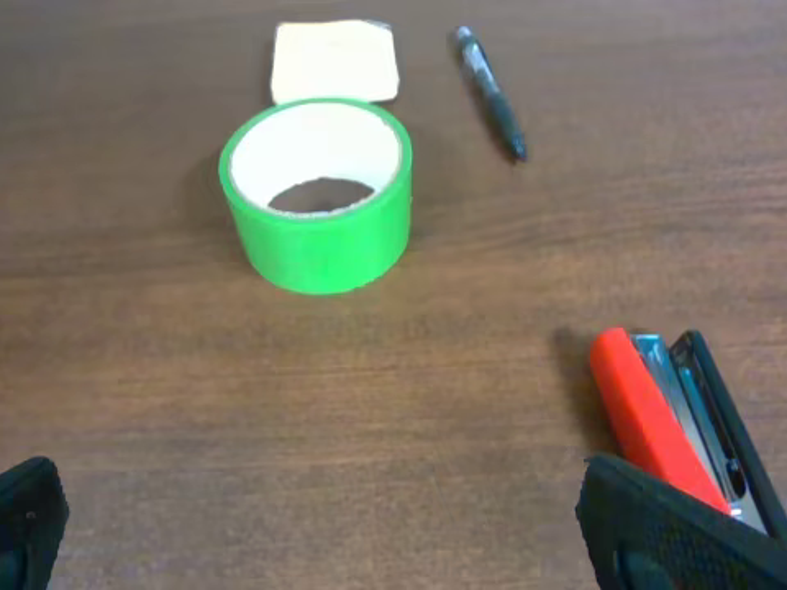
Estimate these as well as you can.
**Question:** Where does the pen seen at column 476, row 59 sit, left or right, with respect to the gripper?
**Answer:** right

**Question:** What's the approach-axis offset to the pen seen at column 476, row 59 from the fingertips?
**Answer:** 0.309 meters

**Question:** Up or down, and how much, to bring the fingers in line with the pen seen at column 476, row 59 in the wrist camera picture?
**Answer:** 0.059 meters up

